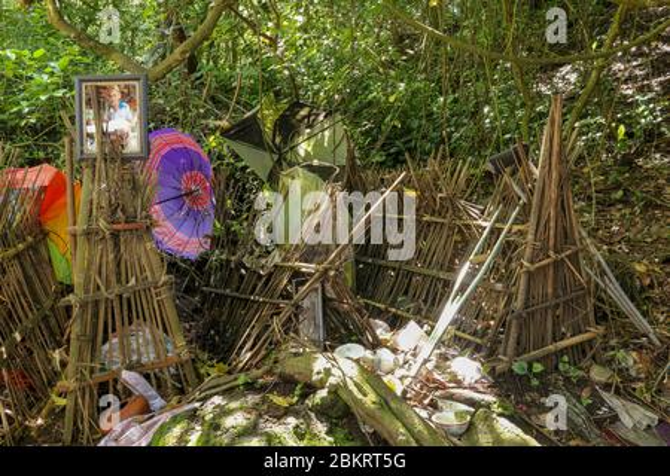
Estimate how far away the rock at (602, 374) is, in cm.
346.1
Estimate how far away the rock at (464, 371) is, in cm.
326.6
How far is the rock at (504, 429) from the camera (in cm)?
272.9
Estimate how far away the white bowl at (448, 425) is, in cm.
278.7
